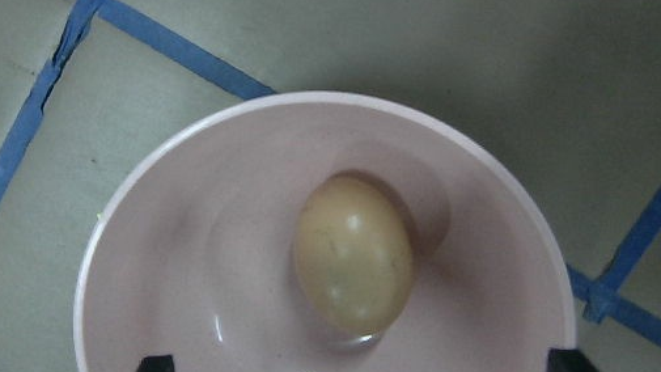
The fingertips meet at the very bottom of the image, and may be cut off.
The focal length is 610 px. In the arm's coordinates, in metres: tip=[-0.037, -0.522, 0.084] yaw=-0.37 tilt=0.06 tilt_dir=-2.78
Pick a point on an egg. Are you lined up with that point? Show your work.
Egg: at (354, 260)
Spot straight below the gripper: (352, 298)
Gap right in the image ≈ 0.001 m
Gap up in the image ≈ 0.013 m
Image right, in the arm's axes = (cos(yaw), sin(yaw)) = (cos(-0.37), sin(-0.37)) = (0.932, -0.362)
Image up, in the arm's axes = (-sin(yaw), cos(yaw)) = (0.362, 0.932)
Move = gap right * image right + gap up * image up = 0.001 * (0.932, -0.362) + 0.013 * (0.362, 0.932) = (0.006, 0.012) m
Target = tip + move = (-0.037, -0.522) + (0.006, 0.012) = (-0.031, -0.510) m
Distance to move = sqrt(0.006^2 + 0.012^2) = 0.013 m
Lined up (within 0.02 m)? 0.013 < 0.02, so yes
